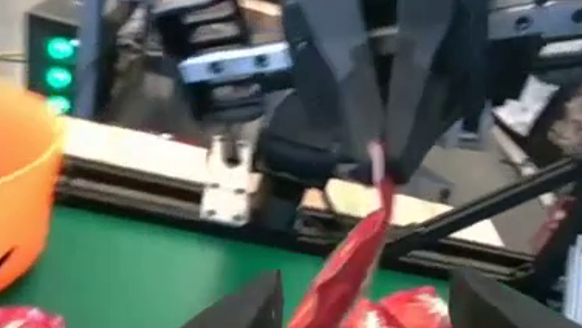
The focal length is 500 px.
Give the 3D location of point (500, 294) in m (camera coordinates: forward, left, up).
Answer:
(0.086, -0.038, -0.024)

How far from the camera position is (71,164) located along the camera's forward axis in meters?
0.586

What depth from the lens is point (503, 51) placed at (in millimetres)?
199

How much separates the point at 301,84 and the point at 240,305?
0.133 m

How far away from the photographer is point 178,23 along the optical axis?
21.8 centimetres

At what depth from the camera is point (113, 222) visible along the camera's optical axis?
1.767 ft

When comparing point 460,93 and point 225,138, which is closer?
point 460,93

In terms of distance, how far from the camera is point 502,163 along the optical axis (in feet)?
10.443

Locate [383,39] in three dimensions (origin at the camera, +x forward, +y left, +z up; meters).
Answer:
(0.195, -0.036, 0.048)

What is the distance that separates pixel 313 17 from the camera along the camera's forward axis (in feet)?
0.592

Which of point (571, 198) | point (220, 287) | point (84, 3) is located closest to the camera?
point (220, 287)

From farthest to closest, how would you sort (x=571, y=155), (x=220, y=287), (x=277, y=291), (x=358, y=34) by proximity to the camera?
(x=571, y=155) → (x=220, y=287) → (x=358, y=34) → (x=277, y=291)

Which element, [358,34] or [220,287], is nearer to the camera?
[358,34]

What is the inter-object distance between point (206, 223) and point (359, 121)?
1.419 feet

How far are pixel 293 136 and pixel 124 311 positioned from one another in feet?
0.748

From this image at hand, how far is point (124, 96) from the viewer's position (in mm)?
2362

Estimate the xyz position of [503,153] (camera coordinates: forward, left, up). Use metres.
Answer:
(3.311, -1.442, 0.069)

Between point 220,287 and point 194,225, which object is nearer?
point 220,287

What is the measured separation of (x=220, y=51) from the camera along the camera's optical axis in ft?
0.715

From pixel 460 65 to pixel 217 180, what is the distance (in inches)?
18.66

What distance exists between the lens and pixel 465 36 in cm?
17.6

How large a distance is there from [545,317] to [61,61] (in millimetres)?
2163

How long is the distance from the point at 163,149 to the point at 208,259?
203 millimetres
